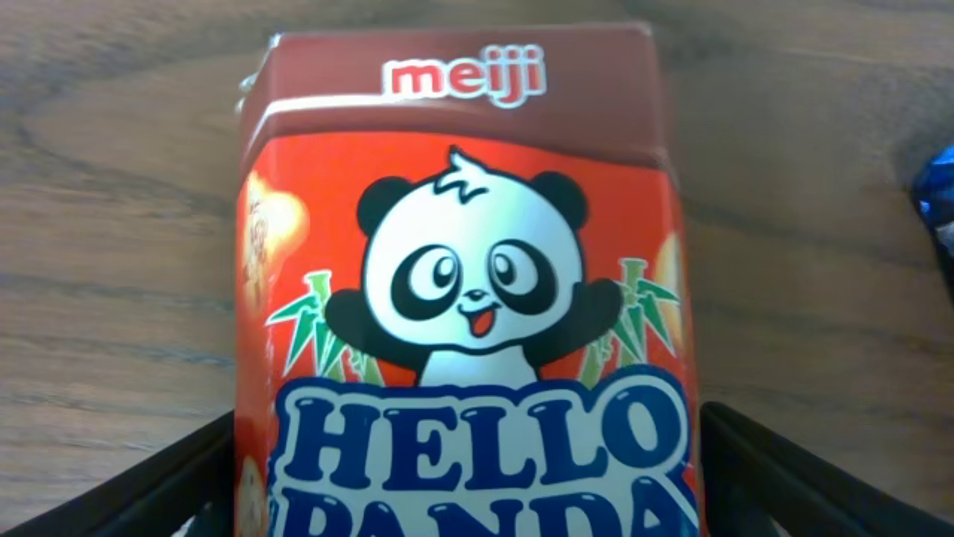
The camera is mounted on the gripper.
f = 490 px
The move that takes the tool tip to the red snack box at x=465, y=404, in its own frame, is 0 millimeters to the left, 29 millimeters up and 22 millimeters back.
